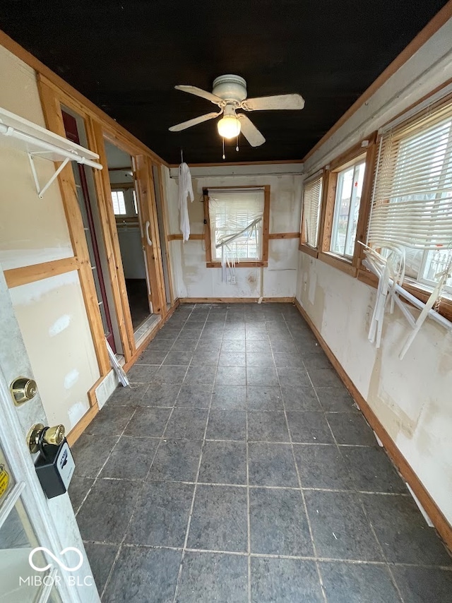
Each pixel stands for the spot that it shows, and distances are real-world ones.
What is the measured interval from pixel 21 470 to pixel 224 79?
218 centimetres

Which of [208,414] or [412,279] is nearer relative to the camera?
[412,279]

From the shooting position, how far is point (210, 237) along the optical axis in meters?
4.29

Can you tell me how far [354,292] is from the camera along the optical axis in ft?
6.93

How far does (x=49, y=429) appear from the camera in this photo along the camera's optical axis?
61cm

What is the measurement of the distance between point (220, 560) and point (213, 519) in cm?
16

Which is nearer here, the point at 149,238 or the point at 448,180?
the point at 448,180

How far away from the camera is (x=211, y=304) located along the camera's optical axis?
177 inches

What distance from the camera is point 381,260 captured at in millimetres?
1651

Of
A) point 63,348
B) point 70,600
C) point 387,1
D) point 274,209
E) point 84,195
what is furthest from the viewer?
point 274,209

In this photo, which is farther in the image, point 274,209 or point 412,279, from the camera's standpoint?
point 274,209

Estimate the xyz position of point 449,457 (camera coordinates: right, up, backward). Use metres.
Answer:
(1.04, -0.73, -1.13)

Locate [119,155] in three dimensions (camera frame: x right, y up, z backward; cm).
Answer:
(-210, 287, -477)

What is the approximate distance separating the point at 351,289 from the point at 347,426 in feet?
3.70

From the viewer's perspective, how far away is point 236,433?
5.79ft

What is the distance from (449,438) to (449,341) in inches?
17.7

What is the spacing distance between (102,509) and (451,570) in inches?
66.1

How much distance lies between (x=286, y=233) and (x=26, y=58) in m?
3.59

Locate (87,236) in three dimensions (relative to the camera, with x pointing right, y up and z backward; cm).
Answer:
(-120, 56, -210)

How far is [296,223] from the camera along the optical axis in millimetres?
4172

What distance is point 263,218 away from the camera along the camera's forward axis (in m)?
4.16

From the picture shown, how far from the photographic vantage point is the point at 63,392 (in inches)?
65.1

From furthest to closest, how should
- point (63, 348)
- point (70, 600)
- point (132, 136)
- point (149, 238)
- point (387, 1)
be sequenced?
1. point (149, 238)
2. point (132, 136)
3. point (63, 348)
4. point (387, 1)
5. point (70, 600)
